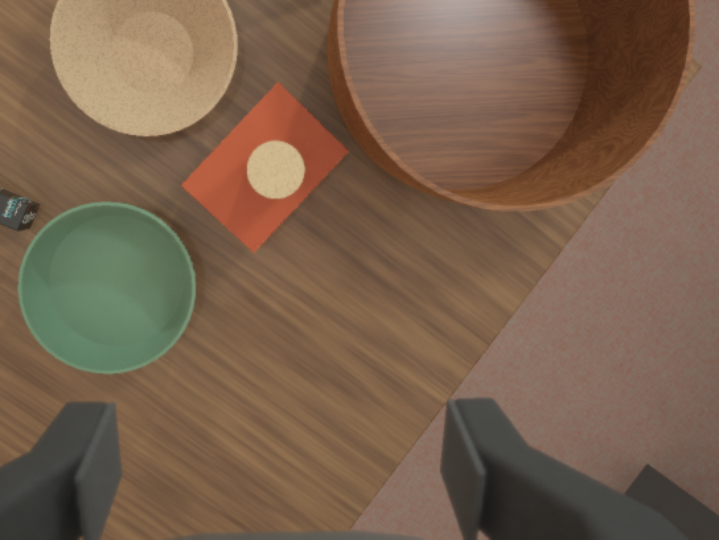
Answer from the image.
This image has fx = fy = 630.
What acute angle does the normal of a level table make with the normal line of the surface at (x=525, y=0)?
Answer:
0°.
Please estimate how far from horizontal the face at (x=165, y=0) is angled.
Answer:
47°.
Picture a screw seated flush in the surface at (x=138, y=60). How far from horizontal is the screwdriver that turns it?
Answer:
90°.
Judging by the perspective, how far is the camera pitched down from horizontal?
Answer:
77°.
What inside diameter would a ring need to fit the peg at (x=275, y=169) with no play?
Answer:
2.9 cm.
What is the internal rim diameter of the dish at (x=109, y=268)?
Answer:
10.1 cm.
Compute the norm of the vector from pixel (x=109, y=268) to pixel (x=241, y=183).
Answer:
10.9 cm.
